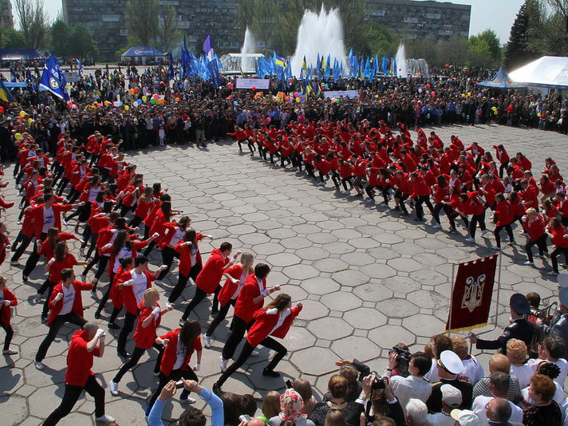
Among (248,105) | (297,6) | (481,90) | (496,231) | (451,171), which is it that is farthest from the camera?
(297,6)

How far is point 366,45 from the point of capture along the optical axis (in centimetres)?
7778

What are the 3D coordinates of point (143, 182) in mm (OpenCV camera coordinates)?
(-4465, -980, 15187)

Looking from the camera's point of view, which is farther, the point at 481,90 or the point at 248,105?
the point at 481,90

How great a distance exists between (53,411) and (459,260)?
309 inches

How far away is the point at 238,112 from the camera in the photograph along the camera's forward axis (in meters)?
22.6

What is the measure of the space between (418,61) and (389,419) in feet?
227

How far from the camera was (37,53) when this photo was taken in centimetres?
6799

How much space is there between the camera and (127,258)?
21.6 feet

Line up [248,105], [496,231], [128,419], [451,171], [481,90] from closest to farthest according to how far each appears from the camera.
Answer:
[128,419] < [496,231] < [451,171] < [248,105] < [481,90]

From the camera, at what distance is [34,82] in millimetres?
34842

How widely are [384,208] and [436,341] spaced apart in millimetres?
8675

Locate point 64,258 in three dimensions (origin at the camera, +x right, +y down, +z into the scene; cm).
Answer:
(-333, 70, 723)

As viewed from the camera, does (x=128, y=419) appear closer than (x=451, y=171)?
Yes

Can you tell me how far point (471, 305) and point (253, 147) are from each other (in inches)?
584

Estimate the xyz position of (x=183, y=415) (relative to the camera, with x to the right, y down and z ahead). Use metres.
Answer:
(-0.74, 1.49, 3.51)

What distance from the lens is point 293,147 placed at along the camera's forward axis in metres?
16.5

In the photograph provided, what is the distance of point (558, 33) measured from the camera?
4557 cm

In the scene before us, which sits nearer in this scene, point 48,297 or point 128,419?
point 128,419

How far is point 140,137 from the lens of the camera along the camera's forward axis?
19.9 metres

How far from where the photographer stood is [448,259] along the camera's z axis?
9985mm

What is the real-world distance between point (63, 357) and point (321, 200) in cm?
859

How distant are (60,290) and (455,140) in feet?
46.1
